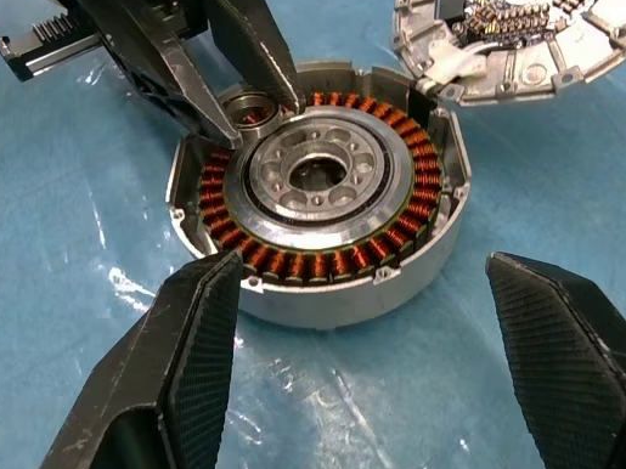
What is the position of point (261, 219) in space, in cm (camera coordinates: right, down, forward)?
(-1.5, -0.4, 14.2)

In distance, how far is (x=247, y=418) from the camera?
0.142 m

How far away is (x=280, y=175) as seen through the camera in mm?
152

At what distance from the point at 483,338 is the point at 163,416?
0.114m

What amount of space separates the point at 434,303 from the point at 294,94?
0.080m

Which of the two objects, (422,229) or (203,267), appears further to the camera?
(422,229)

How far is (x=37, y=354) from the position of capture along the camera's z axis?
162 mm

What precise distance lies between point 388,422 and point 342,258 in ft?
0.160

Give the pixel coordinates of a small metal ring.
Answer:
[248,108]

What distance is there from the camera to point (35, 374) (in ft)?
0.520

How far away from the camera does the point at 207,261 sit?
0.305ft

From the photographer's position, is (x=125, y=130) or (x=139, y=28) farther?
(x=125, y=130)

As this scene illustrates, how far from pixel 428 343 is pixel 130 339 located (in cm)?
10.3

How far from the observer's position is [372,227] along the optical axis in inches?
5.40

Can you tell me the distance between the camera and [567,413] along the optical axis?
7.4cm

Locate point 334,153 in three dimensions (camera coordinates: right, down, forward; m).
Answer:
(0.007, -0.026, 0.157)

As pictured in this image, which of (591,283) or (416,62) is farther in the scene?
(416,62)

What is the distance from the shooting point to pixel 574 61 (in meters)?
0.133
